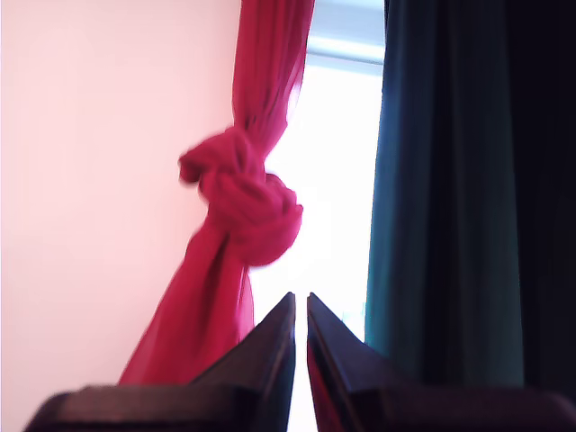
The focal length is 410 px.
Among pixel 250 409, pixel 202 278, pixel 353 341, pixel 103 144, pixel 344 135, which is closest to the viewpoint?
pixel 250 409

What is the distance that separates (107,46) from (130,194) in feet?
0.826

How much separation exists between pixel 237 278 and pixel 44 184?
1.116ft

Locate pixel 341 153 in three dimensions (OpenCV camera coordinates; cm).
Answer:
(12.0, -15.6, 101.7)

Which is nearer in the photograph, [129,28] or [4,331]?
[4,331]

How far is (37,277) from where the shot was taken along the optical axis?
1.842 ft

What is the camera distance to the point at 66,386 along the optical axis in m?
0.540

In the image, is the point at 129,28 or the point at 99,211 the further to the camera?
the point at 129,28

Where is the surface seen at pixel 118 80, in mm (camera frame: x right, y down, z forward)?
(-278, -216, 654)

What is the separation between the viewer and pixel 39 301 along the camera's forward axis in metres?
0.556

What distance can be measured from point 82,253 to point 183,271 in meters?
0.218

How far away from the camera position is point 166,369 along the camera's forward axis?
416 millimetres

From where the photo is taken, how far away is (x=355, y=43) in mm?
1006

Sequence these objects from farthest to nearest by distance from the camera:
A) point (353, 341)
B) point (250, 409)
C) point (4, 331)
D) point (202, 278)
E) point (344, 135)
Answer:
point (344, 135) → point (4, 331) → point (202, 278) → point (353, 341) → point (250, 409)

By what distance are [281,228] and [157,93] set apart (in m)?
0.338

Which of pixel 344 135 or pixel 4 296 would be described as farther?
pixel 344 135

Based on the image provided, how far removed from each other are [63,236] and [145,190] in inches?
5.01

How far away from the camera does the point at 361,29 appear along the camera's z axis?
1.009m

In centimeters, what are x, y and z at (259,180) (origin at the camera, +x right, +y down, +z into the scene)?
(-4.6, -4.8, 55.1)

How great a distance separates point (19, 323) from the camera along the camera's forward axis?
0.548 metres

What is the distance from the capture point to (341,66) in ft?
3.434

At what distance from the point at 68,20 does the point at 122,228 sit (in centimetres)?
34.6

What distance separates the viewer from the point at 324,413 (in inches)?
3.78
